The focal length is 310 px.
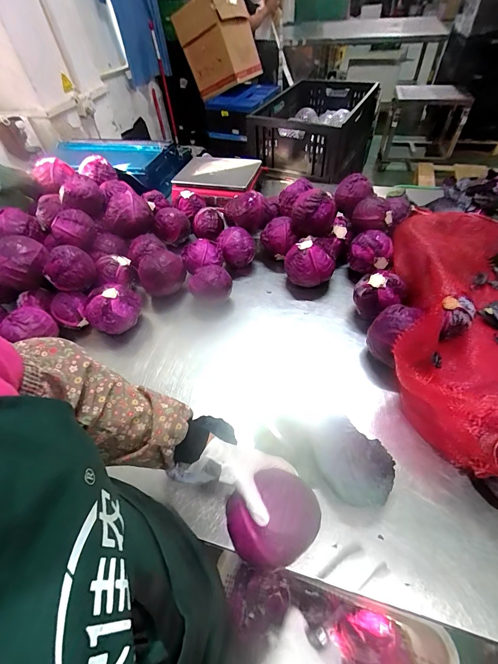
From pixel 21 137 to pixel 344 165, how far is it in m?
1.48

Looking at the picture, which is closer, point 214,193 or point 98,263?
point 98,263

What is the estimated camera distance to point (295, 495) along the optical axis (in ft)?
1.41

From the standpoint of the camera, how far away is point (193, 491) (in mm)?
562

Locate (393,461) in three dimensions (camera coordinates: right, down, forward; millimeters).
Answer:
(254, 227, 540)

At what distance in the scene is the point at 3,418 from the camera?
0.21m

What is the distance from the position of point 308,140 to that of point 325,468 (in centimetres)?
122.3

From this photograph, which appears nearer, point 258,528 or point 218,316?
point 258,528

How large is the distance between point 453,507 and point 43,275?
3.264 ft

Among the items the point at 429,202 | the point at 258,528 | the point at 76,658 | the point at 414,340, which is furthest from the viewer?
the point at 429,202

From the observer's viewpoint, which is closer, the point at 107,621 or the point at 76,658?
the point at 76,658

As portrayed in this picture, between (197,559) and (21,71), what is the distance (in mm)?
1927

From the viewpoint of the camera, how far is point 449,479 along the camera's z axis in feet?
1.81

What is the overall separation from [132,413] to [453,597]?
0.53 meters

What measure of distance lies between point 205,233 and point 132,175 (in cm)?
44.1

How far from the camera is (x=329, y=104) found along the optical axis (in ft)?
5.40

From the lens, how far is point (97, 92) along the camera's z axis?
1749 mm

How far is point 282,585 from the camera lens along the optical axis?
896 millimetres

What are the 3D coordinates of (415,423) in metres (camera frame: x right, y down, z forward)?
(0.328, 0.180, 0.609)

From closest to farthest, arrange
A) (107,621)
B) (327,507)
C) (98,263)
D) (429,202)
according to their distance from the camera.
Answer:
1. (107,621)
2. (327,507)
3. (98,263)
4. (429,202)

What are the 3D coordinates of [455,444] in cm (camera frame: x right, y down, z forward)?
(35.3, 19.2, 52.8)

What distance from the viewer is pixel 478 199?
1068mm

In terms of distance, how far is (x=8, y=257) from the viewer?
745 millimetres
